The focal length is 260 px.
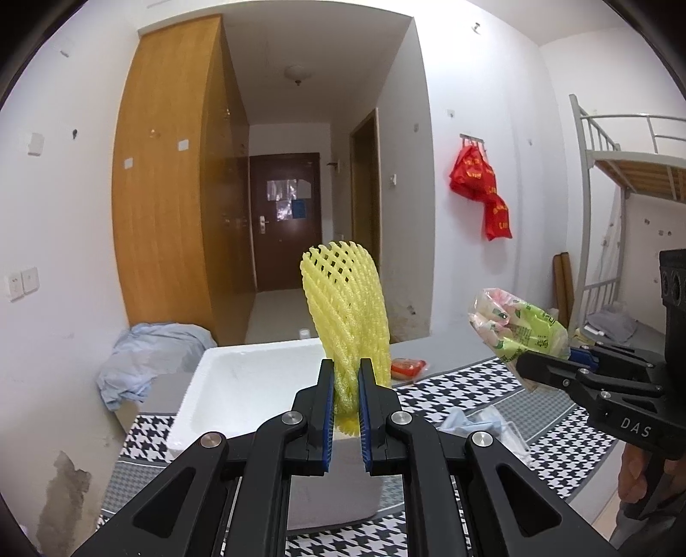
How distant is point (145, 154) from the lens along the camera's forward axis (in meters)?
0.964

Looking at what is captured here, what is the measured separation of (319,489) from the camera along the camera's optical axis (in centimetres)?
18.3

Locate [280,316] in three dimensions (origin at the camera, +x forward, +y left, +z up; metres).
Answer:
(2.919, 0.726, -0.207)

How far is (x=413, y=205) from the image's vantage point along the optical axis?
161.0cm

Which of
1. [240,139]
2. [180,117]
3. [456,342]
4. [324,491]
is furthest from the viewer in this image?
[240,139]

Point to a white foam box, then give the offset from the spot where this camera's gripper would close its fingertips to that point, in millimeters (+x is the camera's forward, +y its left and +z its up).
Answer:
(240, 377), offset (174, 132, -65)

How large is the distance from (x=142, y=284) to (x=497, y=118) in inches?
98.55

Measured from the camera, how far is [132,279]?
1.143 metres

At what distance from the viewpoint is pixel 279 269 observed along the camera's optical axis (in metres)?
3.861

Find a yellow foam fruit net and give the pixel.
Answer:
(347, 308)

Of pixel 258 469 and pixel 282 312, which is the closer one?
pixel 258 469

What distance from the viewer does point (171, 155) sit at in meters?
1.021

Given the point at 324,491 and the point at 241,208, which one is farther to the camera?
the point at 241,208

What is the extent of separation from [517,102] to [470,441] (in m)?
2.361

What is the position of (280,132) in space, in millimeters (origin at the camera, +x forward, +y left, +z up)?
(3276, 954, 2462)

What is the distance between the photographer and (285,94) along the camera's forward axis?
2.310 m

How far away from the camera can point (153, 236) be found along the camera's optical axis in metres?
1.122

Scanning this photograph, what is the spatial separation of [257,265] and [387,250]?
2336 mm
